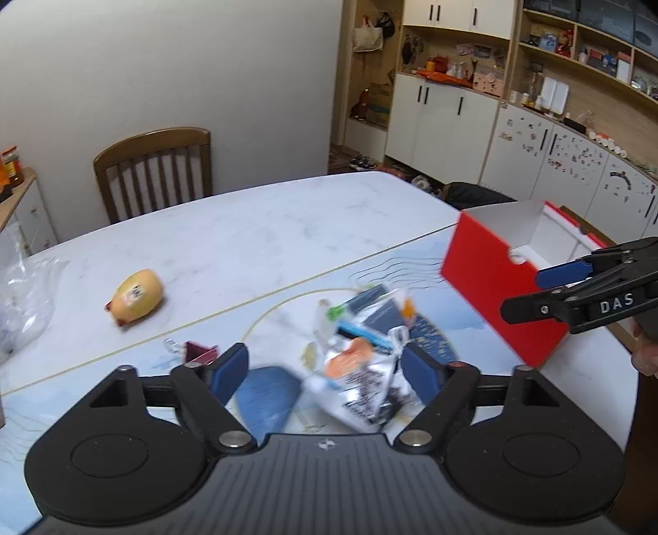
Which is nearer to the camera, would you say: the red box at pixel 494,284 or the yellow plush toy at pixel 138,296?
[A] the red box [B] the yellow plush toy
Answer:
[B]
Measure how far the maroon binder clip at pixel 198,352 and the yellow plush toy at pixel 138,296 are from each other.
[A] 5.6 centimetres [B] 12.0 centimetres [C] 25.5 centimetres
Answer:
[B]
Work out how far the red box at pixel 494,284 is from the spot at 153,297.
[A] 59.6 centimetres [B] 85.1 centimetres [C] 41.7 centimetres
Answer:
[C]
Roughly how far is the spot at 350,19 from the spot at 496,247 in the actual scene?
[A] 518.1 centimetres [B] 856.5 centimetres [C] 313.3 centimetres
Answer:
[C]
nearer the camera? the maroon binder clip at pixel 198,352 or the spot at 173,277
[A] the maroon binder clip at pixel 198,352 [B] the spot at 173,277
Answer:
[A]
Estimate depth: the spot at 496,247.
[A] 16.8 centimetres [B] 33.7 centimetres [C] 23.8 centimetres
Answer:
[B]
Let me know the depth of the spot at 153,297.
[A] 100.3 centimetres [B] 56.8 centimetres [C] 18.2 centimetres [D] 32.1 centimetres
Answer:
[D]
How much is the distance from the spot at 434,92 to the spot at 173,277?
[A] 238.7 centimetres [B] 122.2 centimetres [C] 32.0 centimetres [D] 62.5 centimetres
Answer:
[A]
